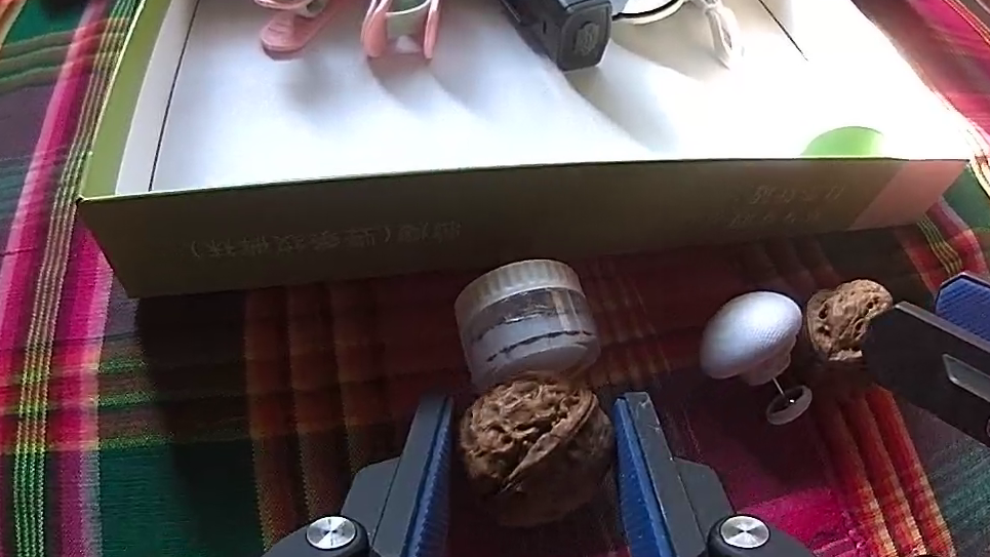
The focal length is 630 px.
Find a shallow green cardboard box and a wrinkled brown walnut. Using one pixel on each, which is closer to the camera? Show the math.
Shallow green cardboard box: pixel (430, 222), depth ≈ 13.2 cm
Wrinkled brown walnut: pixel (532, 463), depth ≈ 10.4 cm
Comparison: 10.4 < 13.2
Closer to the camera: wrinkled brown walnut
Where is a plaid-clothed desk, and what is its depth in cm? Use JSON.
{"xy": [20, 375], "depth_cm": 11.3}
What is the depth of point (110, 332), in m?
0.12
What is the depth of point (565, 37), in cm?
18.9
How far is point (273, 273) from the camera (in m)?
0.13
